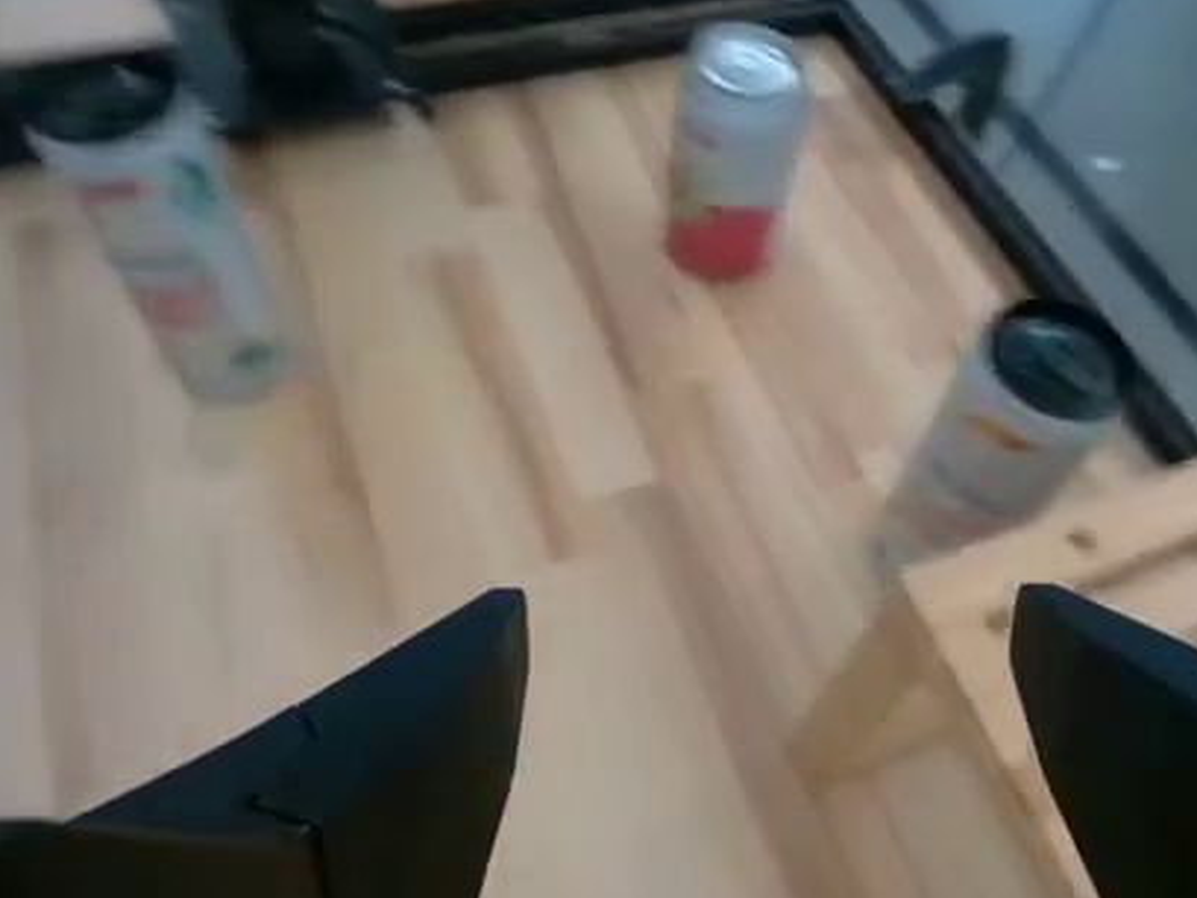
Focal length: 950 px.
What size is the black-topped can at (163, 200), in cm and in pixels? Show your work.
Actual span ≈ 15.7 cm
Edge pixels: (82, 70), (278, 384)
Apparent span = √((278 − 82)² + (384 − 70)²) = 370 px
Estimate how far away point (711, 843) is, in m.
0.375
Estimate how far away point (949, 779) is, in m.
0.399
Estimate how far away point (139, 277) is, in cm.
38.6
